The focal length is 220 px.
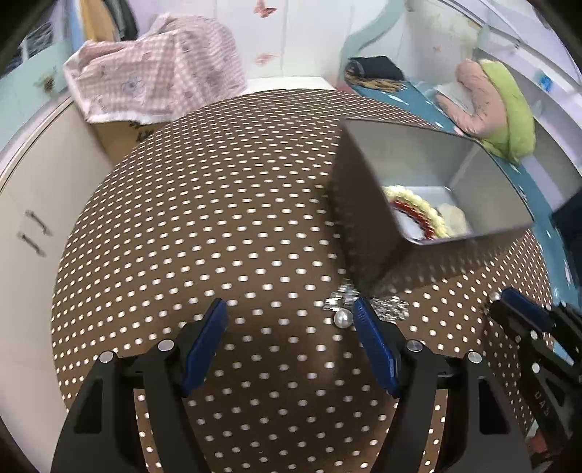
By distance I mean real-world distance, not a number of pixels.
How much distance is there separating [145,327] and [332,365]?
0.121m

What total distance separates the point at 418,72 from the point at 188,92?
162.2 cm

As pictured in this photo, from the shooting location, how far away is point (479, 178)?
0.483 feet

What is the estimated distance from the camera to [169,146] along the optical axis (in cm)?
21.6

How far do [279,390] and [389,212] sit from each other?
10.7 centimetres

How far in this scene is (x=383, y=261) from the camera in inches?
3.82

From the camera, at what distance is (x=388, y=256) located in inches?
3.65

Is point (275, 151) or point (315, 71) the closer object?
point (275, 151)

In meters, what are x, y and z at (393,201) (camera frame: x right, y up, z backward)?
(0.083, 0.036, -0.170)

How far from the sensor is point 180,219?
16.3cm

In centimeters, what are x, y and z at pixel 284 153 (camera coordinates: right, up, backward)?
(-0.7, 8.9, -20.7)

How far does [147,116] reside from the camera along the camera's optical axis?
1.733ft

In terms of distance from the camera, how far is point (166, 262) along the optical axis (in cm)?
14.5

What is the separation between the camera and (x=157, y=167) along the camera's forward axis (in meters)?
0.197

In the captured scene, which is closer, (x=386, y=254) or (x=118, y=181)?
(x=386, y=254)

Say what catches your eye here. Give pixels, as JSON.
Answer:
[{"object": "silver chain", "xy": [342, 300]}]

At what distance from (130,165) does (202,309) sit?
0.201m

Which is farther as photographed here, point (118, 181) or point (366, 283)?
point (118, 181)
